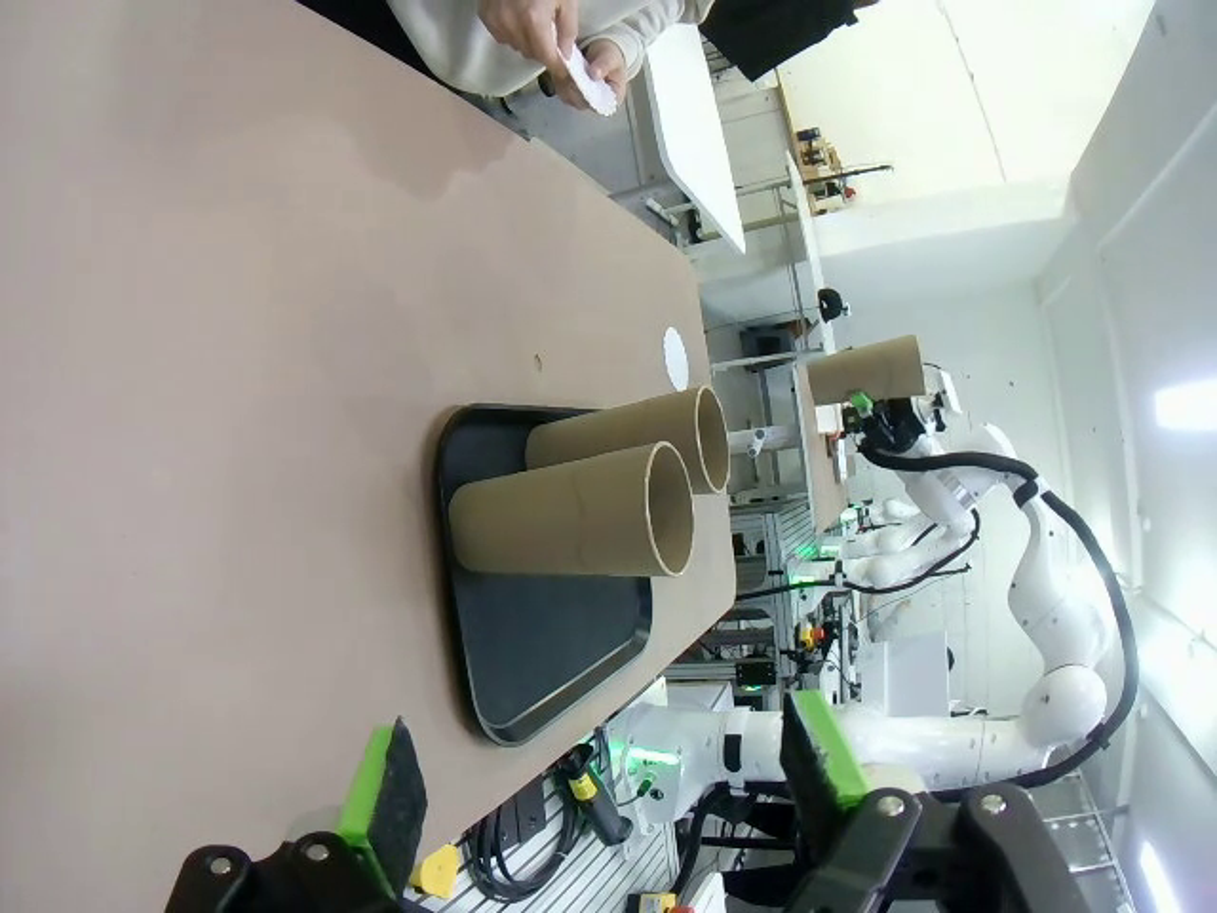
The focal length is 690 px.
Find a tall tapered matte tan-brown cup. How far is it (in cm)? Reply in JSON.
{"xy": [611, 514], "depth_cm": 41.0}
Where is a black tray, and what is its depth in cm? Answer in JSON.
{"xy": [539, 638], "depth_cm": 57.0}
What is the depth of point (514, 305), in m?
0.60
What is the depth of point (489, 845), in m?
0.67
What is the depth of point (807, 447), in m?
2.31
